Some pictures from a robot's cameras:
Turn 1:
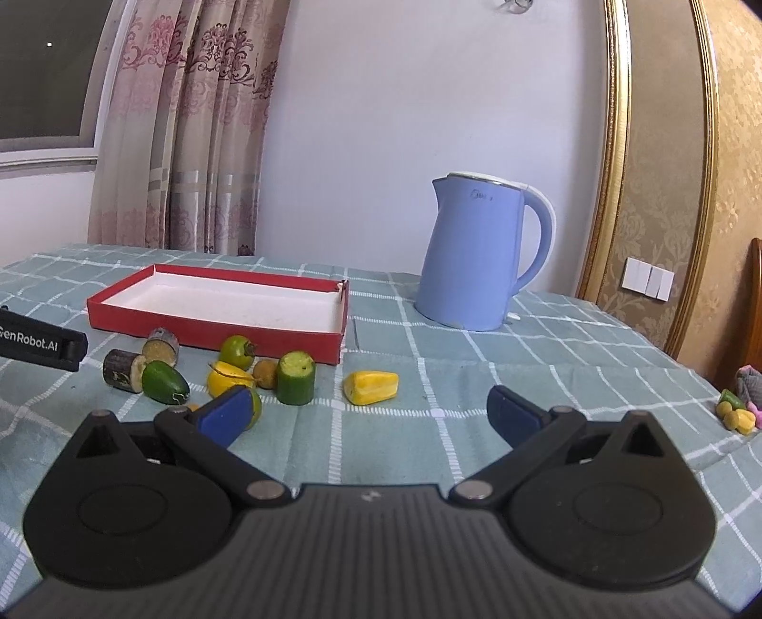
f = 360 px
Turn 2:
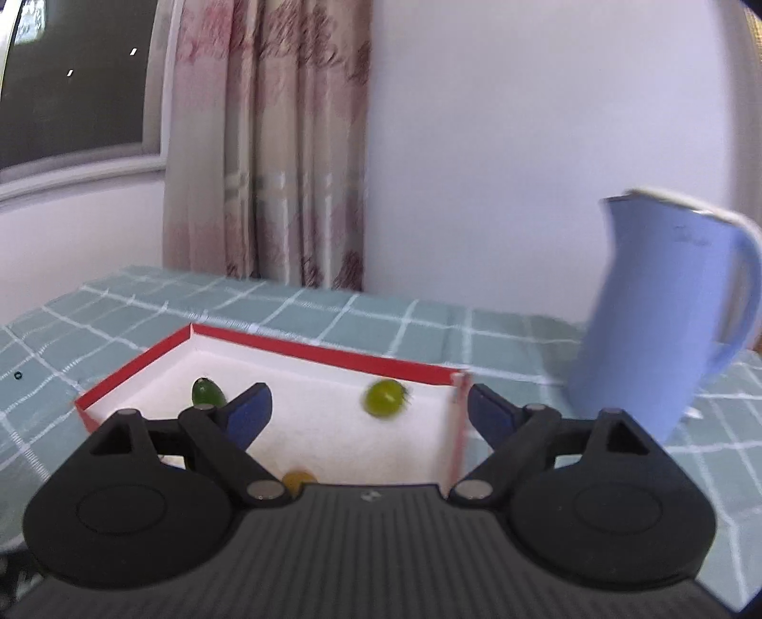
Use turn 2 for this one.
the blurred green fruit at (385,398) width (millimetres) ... 35
